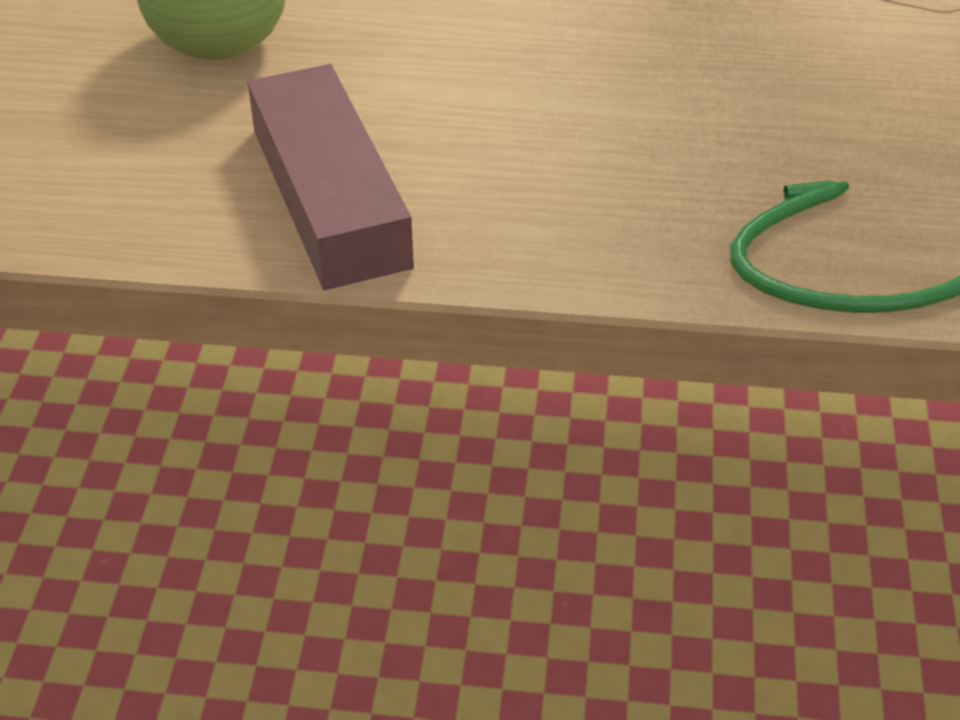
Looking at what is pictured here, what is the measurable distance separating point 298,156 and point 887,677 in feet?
2.62

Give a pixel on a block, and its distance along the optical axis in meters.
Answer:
[331,177], 0.539 meters

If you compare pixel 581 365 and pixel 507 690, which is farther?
pixel 507 690

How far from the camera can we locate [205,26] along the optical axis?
1.976 ft

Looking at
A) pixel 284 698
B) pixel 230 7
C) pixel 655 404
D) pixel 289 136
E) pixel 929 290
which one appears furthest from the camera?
pixel 655 404

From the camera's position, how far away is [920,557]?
125.0 centimetres

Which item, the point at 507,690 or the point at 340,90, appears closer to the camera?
the point at 340,90

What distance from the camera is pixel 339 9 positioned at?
26.14 inches

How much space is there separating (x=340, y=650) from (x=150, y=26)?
0.68m

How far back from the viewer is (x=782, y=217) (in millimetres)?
554

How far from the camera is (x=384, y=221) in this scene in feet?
1.71

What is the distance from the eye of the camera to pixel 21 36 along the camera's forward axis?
0.65 m

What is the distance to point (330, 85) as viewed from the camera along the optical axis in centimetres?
58.0

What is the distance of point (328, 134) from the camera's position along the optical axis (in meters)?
0.56

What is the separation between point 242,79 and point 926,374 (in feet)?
1.00

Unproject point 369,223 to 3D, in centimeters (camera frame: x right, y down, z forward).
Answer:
(-3.9, -4.8, 52.0)

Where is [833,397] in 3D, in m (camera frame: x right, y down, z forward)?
(0.330, 0.035, 1.382)

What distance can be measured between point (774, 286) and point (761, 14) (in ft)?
0.61
